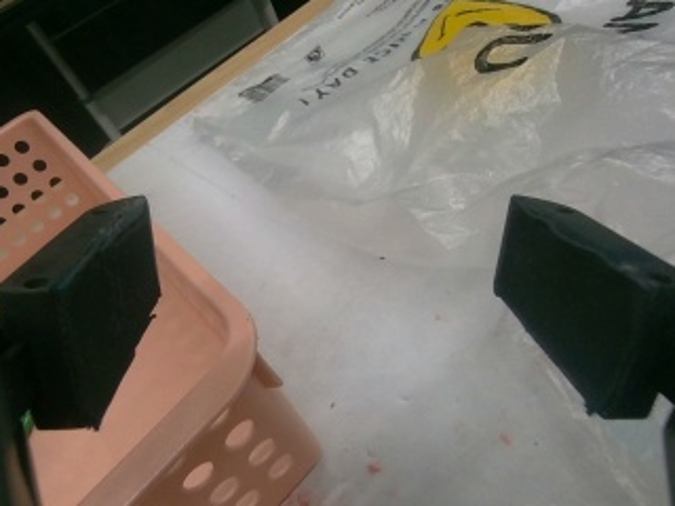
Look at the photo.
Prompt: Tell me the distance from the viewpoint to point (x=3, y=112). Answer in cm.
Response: 137.0 centimeters

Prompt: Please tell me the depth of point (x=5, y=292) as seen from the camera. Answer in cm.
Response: 6.6 centimeters

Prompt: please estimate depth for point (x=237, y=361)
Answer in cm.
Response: 10.4 centimeters

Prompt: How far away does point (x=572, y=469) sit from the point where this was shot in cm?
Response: 14.5 centimeters

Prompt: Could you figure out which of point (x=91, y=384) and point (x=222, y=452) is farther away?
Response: Point (x=222, y=452)

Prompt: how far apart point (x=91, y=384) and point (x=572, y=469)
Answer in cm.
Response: 14.1 centimeters

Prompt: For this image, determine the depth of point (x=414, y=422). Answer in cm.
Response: 16.8 centimeters

